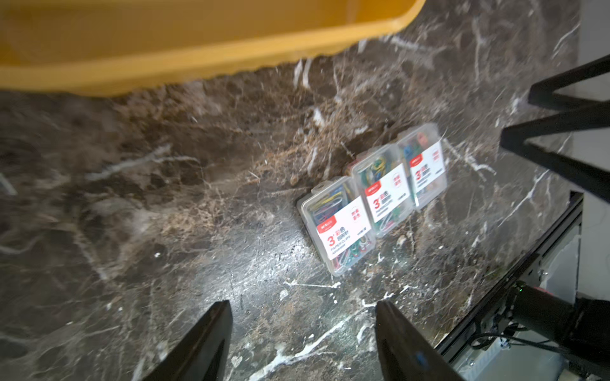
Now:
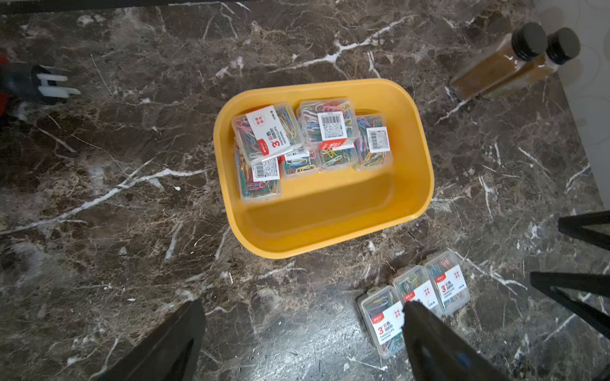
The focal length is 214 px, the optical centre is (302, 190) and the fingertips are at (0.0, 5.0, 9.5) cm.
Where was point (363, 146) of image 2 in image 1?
out of view
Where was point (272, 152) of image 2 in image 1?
out of view
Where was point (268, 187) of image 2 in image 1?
out of view
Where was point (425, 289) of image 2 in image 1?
[395, 177]
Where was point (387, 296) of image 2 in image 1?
[341, 191]
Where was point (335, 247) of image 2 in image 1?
[253, 115]
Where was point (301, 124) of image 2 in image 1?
out of view
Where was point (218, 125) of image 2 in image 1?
out of view
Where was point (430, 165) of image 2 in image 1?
out of view
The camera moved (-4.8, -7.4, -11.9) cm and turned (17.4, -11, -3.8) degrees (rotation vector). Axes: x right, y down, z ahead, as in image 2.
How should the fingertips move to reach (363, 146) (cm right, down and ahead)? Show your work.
Same point in image 1: out of view, so can't triangulate
Estimated depth ≈ 28.7 cm
Right of the camera ≈ 8.3 cm
Down from the camera ≈ -5.5 cm
Offset = (right, down, depth) - fingertips = (8.3, -5.5, 28.7) - (0.0, 5.0, 9.5) = (8.3, -10.5, 19.2) cm
Between the fingers? no
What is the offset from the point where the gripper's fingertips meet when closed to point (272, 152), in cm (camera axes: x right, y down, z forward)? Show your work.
Same point in image 1: out of view, so can't triangulate
Estimated depth ≈ 22.7 cm
Right of the camera ≈ -3.2 cm
Down from the camera ≈ -3.7 cm
Offset = (right, down, depth) - fingertips = (-3.2, -3.7, 22.7) - (0.0, 5.0, 9.5) = (-3.2, -8.7, 13.2) cm
Between the fingers? no
